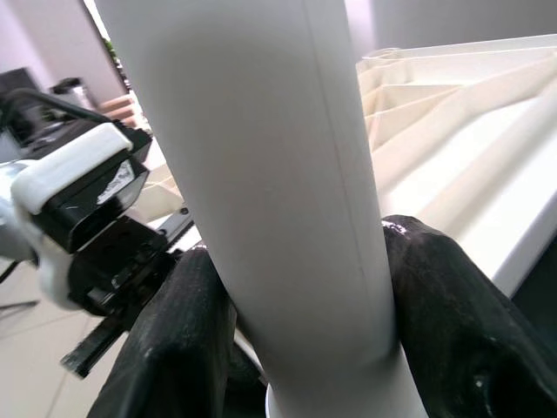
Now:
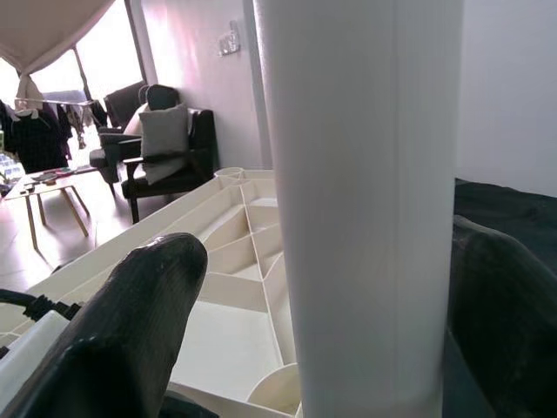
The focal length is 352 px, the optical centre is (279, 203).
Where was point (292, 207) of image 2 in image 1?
moved
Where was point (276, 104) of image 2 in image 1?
moved
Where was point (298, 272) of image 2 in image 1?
moved
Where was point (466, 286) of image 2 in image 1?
on the gripper
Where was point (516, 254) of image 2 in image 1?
on the gripper
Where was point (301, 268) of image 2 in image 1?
moved
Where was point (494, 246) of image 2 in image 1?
on the gripper
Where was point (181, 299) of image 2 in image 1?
on the gripper
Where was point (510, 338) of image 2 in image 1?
on the gripper
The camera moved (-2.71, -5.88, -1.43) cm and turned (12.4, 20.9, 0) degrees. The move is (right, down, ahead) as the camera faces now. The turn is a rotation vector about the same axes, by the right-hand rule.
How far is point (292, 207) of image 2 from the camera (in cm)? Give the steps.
Match in image 1: it moved, so can't triangulate
Estimated depth ≈ 6.6 cm
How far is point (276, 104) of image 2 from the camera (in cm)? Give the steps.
Match in image 1: it moved, so can't triangulate
Estimated depth ≈ 6.3 cm
